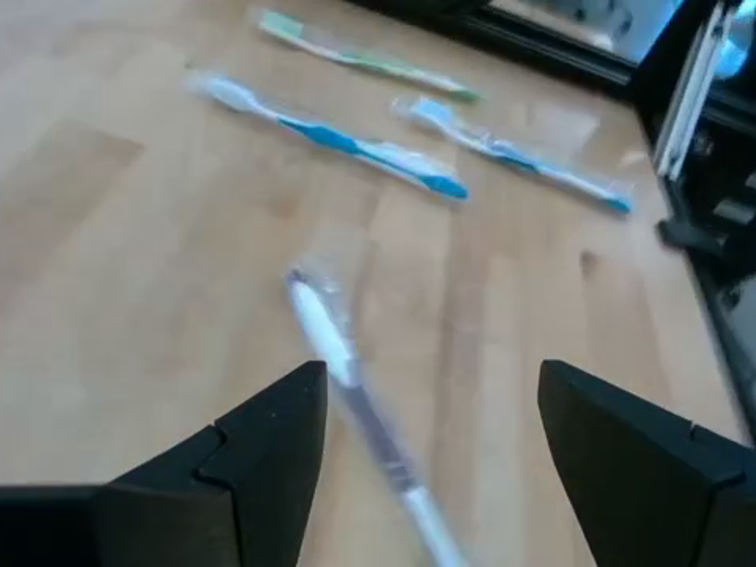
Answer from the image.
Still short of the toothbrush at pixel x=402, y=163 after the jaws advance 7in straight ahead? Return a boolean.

true

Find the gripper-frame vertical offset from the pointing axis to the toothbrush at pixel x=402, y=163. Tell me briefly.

You need 0.7in up.

